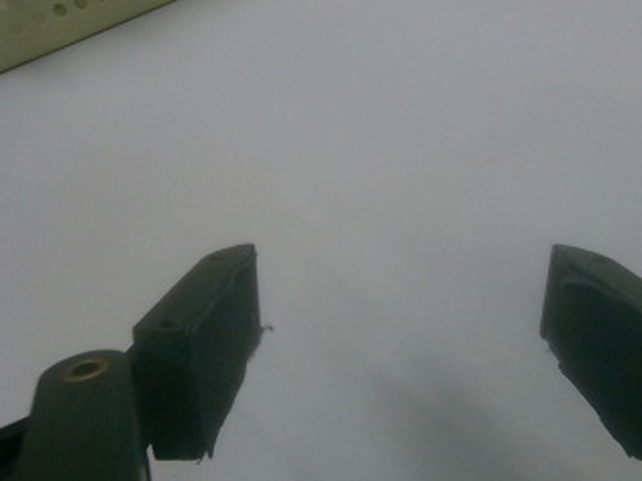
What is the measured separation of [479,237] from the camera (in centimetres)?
17.0

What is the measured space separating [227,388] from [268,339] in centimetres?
7.4

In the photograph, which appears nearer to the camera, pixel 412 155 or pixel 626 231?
pixel 626 231

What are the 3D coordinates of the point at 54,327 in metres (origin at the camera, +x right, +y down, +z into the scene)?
(-0.098, 0.032, 0.173)

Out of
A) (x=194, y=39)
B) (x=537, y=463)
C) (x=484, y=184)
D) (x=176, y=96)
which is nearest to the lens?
(x=537, y=463)

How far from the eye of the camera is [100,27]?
0.344 meters

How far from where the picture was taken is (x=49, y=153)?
0.248m

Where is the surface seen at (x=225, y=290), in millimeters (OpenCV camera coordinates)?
(-17, 9, 82)

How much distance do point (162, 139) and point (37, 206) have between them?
66 millimetres

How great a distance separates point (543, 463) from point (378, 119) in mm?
171

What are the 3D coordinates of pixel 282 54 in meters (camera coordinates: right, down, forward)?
(-0.024, -0.120, 0.290)

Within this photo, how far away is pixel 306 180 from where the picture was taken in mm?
206

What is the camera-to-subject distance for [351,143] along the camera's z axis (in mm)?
219

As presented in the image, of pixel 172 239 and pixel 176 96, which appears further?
pixel 176 96

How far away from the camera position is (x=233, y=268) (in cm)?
8.9

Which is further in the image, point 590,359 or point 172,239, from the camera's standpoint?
point 172,239

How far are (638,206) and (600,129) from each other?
2.05 inches

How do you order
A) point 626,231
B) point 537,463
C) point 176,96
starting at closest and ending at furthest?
point 537,463, point 626,231, point 176,96

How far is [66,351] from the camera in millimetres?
165

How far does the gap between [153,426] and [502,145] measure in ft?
0.616

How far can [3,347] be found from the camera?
0.170m

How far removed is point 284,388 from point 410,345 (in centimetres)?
4.3

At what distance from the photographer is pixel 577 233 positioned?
0.164 metres
